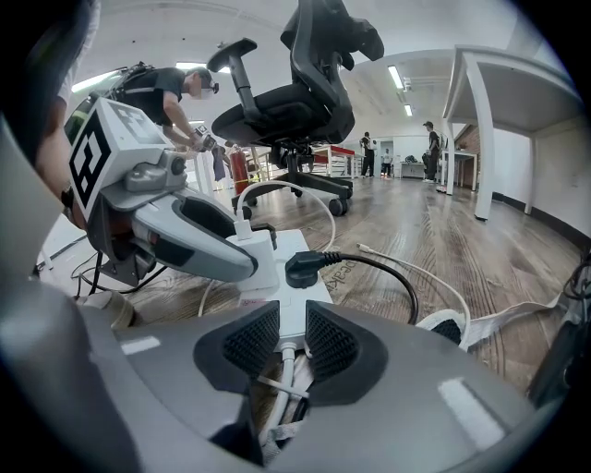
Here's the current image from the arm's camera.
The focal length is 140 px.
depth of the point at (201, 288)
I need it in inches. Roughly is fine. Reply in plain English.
The camera sees the point at (201, 288) at a depth of 7 in.

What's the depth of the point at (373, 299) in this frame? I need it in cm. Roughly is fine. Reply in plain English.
In camera coordinates, the point at (373, 299) has a depth of 14 cm.

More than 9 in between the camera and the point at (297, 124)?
yep

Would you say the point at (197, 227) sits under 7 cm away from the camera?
nope

